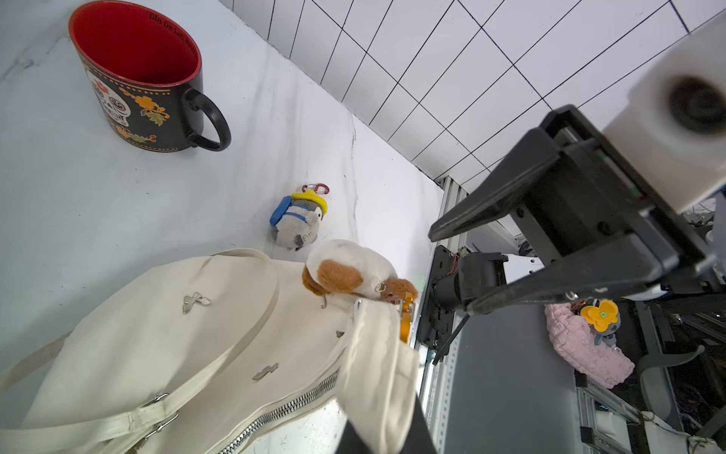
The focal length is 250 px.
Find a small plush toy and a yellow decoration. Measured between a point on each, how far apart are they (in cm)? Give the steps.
Small plush toy: at (301, 210), depth ≈ 35.4 cm
Yellow decoration: at (601, 317), depth ≈ 60.4 cm
Offset across the image ≈ 67.6 cm
Depth offset = 60.4 - 35.4 = 25.0 cm
Distance = sqrt(offset across the image^2 + depth offset^2) = sqrt(67.6^2 + 25.0^2) = 72.1 cm
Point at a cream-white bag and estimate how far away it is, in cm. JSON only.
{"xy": [215, 331], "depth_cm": 26.9}
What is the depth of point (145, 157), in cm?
32.2
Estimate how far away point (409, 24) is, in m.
0.44
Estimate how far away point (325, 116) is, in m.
0.51
